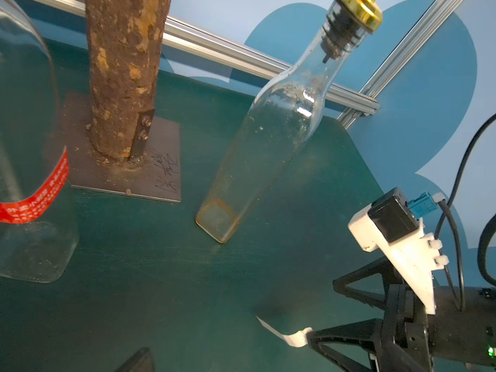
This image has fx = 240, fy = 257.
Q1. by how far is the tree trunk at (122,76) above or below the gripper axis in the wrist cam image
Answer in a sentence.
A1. In tool coordinates, the vertical delta from the gripper's pointing axis to the tree trunk at (122,76) is 96mm up.

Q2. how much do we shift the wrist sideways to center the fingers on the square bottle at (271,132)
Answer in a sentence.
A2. The horizontal offset in the image from the tool tip to the square bottle at (271,132) is 5mm right.

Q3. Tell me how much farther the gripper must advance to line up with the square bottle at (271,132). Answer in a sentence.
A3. Ignoring sideways offset, the square bottle at (271,132) is ahead of the fingertips along the approach axis by 138mm.

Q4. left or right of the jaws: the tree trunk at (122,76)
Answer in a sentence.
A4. Measured against the claw, the tree trunk at (122,76) lies left.

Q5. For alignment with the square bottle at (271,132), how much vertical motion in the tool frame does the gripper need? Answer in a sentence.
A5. In the eye-in-hand camera, the up/down gap between the gripper's aim and the square bottle at (271,132) is 57mm up.

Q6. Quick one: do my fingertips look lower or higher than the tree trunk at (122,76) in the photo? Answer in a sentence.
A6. The fingertips are lower in the photo.

